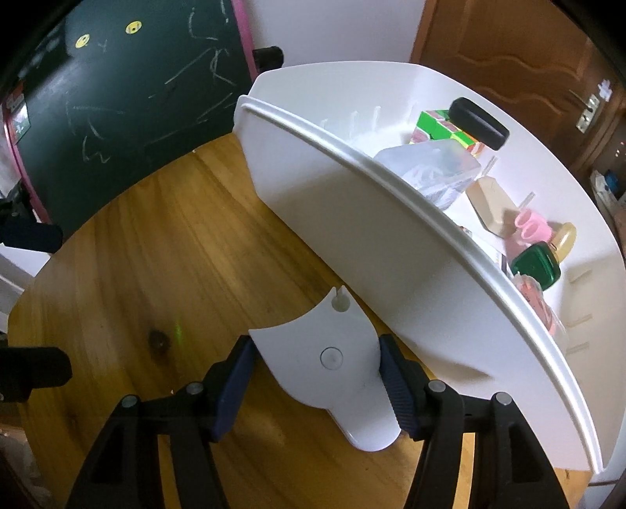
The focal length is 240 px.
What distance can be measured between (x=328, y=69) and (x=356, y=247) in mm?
138

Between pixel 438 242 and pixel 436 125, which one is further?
pixel 436 125

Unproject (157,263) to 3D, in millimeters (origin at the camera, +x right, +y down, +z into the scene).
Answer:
(-109, -9, 140)

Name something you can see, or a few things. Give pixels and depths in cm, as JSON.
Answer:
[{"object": "big white bin", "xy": [333, 219], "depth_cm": 10.4}]

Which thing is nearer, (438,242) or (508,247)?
(438,242)

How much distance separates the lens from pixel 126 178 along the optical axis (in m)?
0.306

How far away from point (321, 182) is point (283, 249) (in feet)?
0.221

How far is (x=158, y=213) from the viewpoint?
158mm

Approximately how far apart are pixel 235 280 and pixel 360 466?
0.128m

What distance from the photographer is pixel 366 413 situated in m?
0.096

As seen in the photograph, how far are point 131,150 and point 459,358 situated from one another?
0.500 m

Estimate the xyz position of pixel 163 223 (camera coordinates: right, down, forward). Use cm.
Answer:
(-11.7, -4.1, 15.5)

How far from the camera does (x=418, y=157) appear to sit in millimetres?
117

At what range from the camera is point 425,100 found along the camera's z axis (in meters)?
0.202

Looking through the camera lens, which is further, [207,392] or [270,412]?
[270,412]

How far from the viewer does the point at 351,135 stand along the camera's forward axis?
203 mm

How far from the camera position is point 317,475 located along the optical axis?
0.093m

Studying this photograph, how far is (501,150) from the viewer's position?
17.6cm
